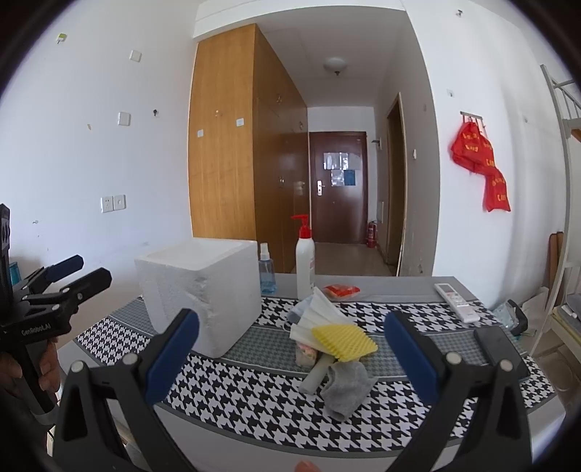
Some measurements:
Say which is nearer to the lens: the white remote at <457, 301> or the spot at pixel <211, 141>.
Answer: the white remote at <457, 301>
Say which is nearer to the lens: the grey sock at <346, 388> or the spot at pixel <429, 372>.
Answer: the spot at pixel <429, 372>
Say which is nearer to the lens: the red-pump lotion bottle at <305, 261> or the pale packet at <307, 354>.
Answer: the pale packet
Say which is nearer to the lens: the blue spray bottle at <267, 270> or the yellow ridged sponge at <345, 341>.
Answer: the yellow ridged sponge
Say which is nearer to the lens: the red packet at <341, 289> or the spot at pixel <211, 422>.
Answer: the spot at pixel <211, 422>
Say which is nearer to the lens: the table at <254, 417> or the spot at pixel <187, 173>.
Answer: the table at <254, 417>
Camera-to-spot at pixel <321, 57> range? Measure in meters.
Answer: 1.818 m
